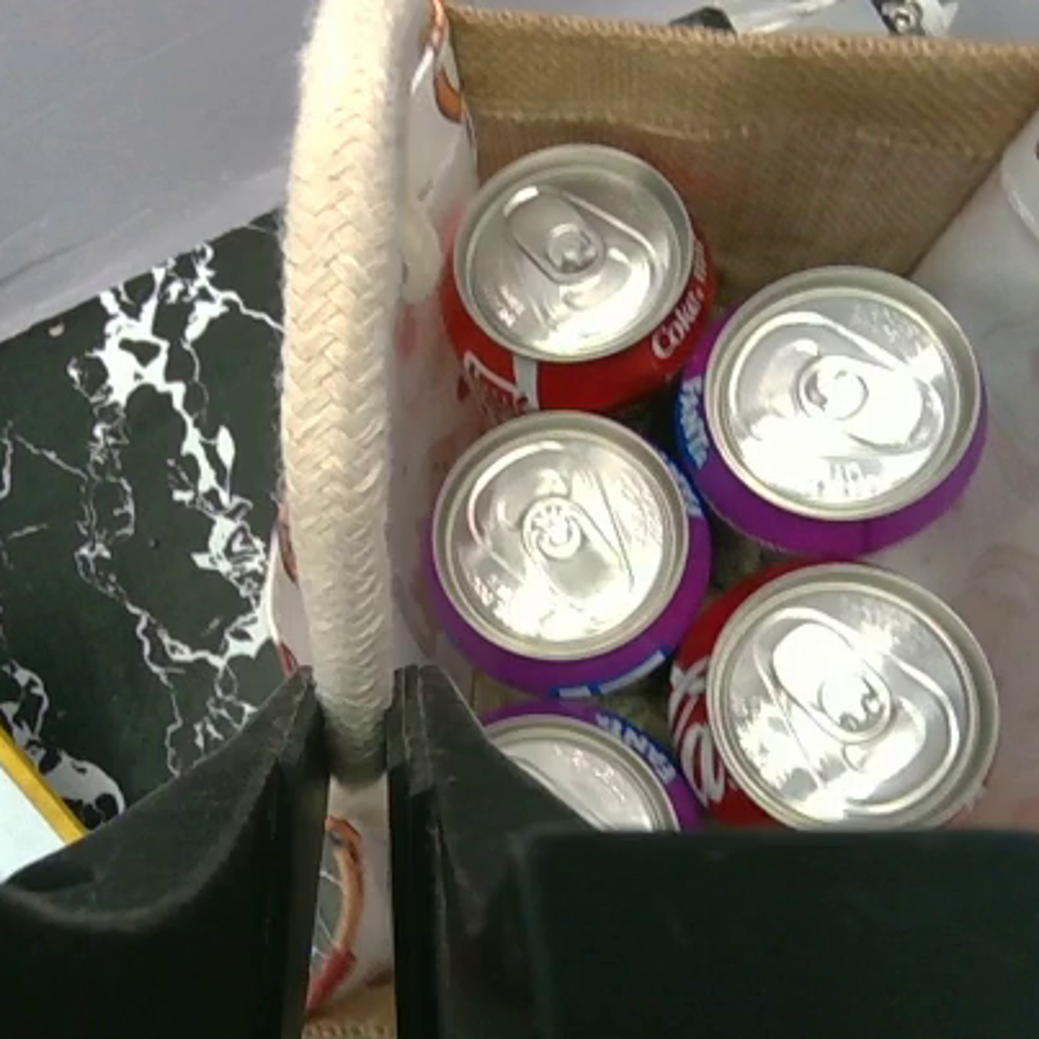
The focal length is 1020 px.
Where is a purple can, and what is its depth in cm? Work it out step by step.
Position in the image: (831, 421)
Opposite edges: (699, 491), (965, 339)
Size in pixels = √((965 − 699)² + (491 − 339)²) = 306 px
Real size ≈ 6.1 cm
Distance = focal length × real size / size in pixels = 1020 × 6.1 / 306 = 20.3 cm
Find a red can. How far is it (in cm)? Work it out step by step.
Position in the image: (578, 284)
Opposite edges: (444, 282), (712, 275)
Size in pixels = √((712 − 444)² + (282 − 275)²) = 268 px
Real size ≈ 6.0 cm
Distance = focal length × real size / size in pixels = 1020 × 6.0 / 268 = 22.8 cm
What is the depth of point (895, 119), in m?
0.20
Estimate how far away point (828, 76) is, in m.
0.20
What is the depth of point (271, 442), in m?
0.36
